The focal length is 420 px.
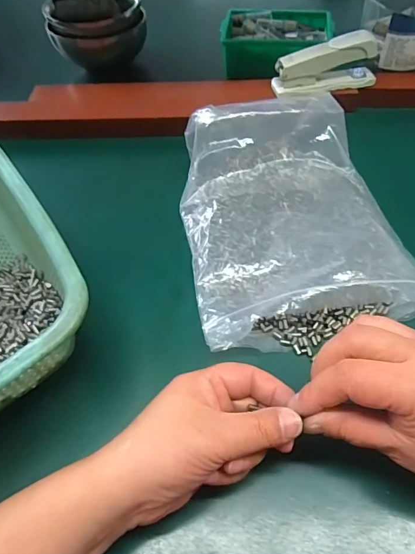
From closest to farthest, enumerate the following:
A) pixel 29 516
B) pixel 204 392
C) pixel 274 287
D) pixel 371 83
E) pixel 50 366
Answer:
pixel 29 516 < pixel 204 392 < pixel 50 366 < pixel 274 287 < pixel 371 83

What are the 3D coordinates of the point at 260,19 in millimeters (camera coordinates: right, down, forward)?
(74, -352, 571)

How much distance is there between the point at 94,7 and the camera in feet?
1.710

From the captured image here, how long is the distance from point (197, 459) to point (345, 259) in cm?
18.8

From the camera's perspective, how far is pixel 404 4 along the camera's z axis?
0.541 metres

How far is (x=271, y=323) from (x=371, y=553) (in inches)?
6.37

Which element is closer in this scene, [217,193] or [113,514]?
[113,514]

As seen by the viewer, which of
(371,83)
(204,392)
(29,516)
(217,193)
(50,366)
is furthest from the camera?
(371,83)

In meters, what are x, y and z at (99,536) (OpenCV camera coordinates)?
(-0.055, 0.133, 0.215)

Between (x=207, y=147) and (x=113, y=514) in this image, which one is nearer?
(x=113, y=514)

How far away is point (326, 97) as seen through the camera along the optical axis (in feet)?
1.371

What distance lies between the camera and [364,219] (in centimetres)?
36.7

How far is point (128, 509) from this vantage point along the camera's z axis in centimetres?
21.4

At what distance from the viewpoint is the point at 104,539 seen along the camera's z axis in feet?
0.722

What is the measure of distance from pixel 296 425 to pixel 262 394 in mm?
33

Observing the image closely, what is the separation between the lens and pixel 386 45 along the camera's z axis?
506 millimetres

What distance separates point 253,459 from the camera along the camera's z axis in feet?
0.779

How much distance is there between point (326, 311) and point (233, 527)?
0.549ft

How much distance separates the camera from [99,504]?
0.683 feet

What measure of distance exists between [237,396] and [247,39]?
47.2 cm

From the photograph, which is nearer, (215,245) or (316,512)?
(316,512)

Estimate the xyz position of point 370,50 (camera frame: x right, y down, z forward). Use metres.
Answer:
(0.187, -0.259, 0.470)

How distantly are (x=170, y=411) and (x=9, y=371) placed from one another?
96 mm
